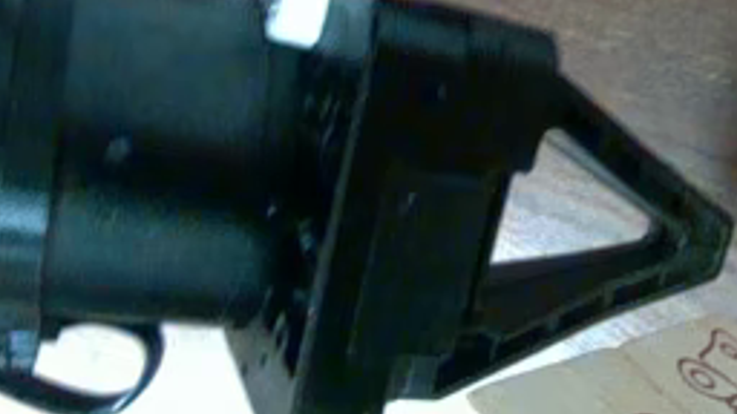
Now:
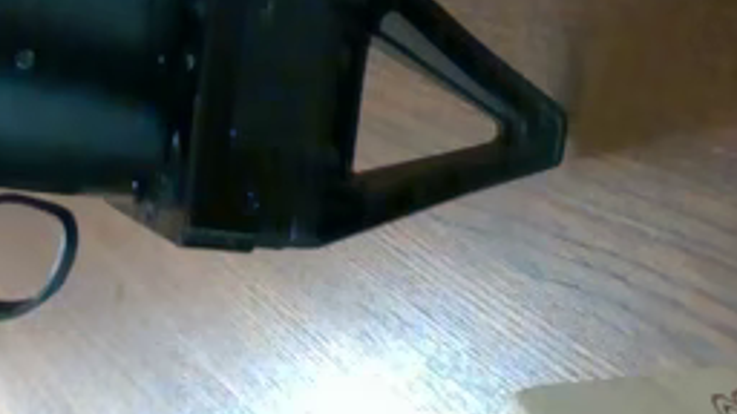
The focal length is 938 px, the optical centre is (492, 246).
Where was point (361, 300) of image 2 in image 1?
hidden
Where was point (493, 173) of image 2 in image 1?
moved
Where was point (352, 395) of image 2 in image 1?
hidden
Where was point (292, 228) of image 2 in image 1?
moved
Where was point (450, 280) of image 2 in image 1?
hidden
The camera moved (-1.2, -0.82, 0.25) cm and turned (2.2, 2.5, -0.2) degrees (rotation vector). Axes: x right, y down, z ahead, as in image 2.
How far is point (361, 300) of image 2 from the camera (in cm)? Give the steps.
In image 1: hidden, so can't triangulate
Estimated depth ~ 30.4 cm
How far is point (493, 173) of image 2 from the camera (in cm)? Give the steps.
In image 1: it moved, so can't triangulate
Estimated depth ~ 22.8 cm
